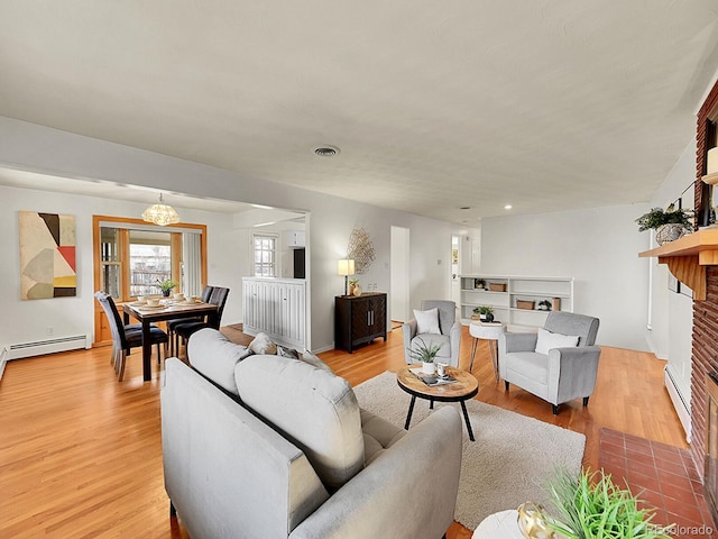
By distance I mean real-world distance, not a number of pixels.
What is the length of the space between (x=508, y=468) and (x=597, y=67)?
2387 mm

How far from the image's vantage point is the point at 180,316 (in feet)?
12.9

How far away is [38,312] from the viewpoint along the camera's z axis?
4.46 meters

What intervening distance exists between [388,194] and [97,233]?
4.56m

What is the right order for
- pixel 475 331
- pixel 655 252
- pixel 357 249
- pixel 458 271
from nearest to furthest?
pixel 655 252
pixel 475 331
pixel 357 249
pixel 458 271

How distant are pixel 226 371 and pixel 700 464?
2909 millimetres

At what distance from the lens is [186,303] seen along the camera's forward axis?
4543mm

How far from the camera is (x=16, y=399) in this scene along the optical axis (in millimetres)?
3094

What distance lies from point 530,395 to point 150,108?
407 cm

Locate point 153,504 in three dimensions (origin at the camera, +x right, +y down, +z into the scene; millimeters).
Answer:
(-1167, 1333, 1793)

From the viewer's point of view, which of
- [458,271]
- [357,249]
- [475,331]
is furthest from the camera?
[458,271]

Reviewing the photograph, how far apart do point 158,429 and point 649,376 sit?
17.2 feet

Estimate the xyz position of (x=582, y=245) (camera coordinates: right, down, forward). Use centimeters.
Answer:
(399, -43, 564)

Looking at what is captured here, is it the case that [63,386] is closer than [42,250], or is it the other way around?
[63,386]

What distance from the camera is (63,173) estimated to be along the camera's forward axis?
246 cm

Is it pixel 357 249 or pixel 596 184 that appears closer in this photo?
pixel 596 184

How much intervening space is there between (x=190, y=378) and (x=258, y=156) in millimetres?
2199

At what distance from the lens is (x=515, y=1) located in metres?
1.21

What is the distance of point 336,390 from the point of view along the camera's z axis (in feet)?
3.64

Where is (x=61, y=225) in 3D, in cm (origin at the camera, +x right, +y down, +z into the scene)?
(-430, -64, 457)

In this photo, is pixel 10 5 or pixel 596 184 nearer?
pixel 10 5

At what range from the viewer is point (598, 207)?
5457 millimetres

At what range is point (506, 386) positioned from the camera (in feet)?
11.0
